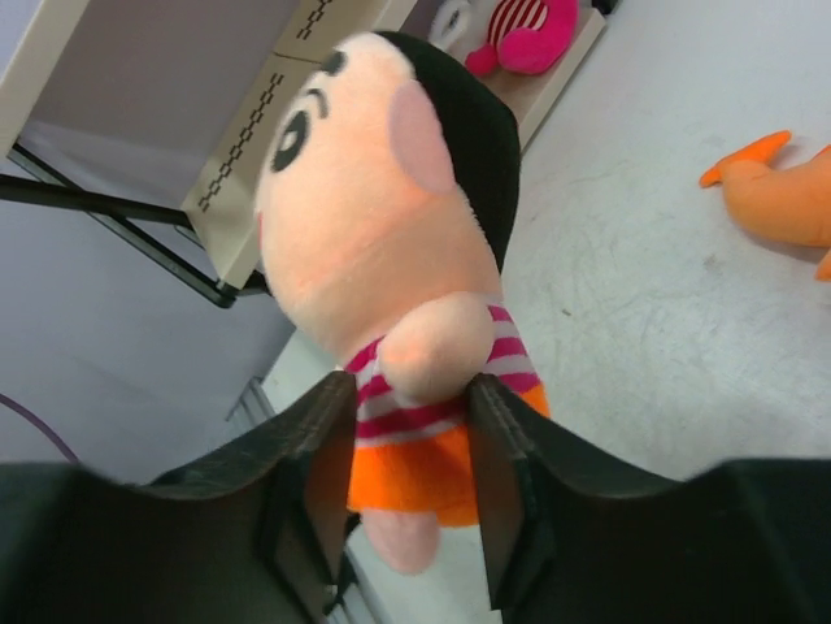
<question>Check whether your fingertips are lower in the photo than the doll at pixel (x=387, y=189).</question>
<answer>yep</answer>
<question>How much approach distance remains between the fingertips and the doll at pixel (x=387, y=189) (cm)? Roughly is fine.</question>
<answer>4 cm</answer>
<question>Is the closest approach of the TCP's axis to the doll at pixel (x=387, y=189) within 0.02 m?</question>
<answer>nope</answer>
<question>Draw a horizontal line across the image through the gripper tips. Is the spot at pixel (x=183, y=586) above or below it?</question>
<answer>below</answer>
